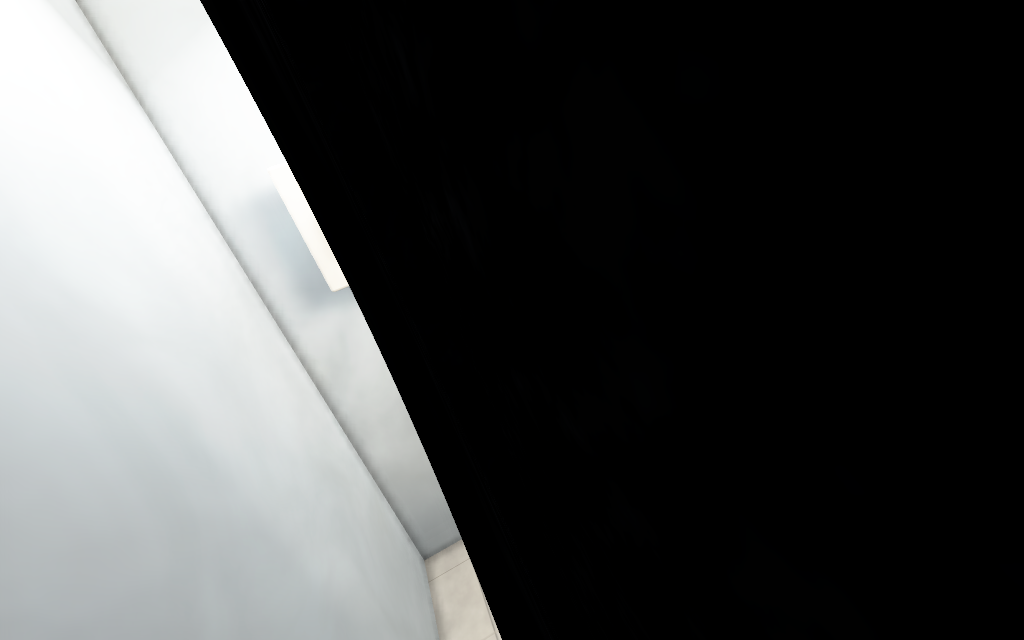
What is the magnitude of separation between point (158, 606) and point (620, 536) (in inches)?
19.82

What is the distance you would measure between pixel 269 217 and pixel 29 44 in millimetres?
498

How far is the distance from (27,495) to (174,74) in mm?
1004

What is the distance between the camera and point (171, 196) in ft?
2.93

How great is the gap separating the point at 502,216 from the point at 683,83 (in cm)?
13.1

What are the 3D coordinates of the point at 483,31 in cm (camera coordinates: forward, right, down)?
(13.3, -0.9, -9.4)

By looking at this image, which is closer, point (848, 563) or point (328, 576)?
point (848, 563)

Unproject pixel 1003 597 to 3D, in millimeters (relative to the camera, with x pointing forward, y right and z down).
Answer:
(58, 69, 39)

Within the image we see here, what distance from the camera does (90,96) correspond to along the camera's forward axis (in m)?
0.75

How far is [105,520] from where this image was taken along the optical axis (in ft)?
1.36

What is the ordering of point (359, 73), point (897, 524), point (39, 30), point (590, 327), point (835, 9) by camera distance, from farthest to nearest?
point (39, 30) > point (359, 73) > point (590, 327) > point (897, 524) > point (835, 9)

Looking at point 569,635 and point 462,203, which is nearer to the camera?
point 462,203

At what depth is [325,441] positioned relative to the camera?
3.776ft

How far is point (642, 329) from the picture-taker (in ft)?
0.39

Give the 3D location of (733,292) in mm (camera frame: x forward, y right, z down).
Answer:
(80, 44, -5)

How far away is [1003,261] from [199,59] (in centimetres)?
134.8

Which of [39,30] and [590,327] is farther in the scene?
[39,30]

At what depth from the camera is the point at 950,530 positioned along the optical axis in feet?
0.20

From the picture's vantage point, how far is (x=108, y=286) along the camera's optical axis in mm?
573

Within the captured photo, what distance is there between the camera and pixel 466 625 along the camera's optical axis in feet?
4.56

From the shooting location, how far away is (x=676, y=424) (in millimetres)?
125

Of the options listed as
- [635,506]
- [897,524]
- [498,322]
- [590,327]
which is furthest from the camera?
[498,322]

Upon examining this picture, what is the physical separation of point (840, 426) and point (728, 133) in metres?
0.05
